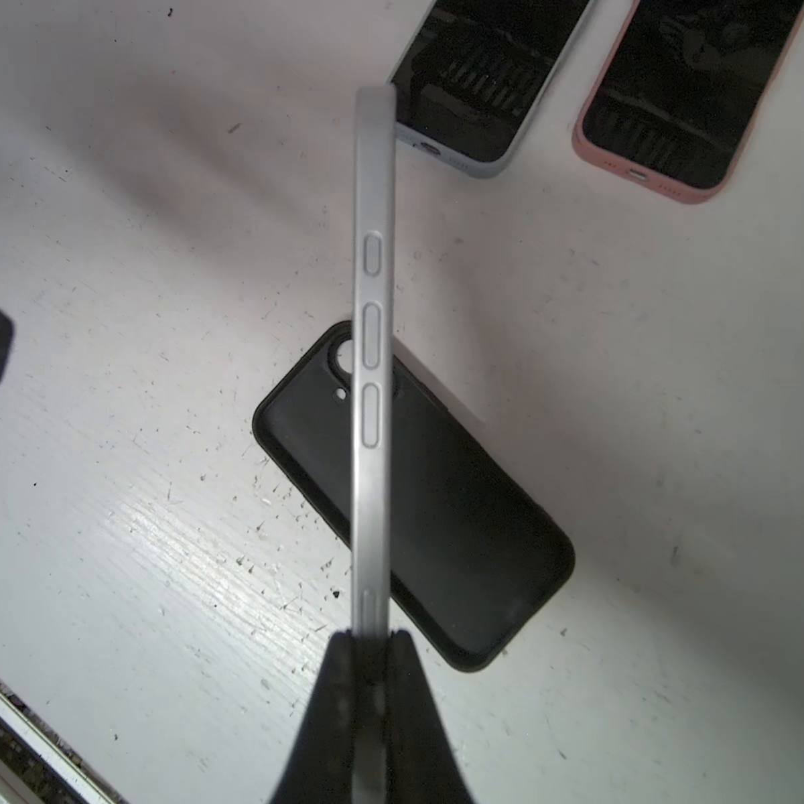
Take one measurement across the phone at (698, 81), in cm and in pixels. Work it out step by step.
Physical size ≈ 7.1 cm
Opposite edges: (616, 43), (757, 108)
Size in the image = √((757 - 616)² + (108 - 43)²) = 155 px
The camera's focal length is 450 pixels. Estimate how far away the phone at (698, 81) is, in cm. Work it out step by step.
Distance from the camera = focal length × physical size / size in the image = 450 × 7.1 / 155 = 20.6 cm
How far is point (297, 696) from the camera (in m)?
0.206
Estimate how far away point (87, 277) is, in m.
0.244
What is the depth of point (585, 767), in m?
0.191
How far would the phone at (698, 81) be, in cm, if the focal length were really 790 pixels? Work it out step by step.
Distance from the camera = focal length × physical size / size in the image = 790 × 7.1 / 155 = 36.2 cm
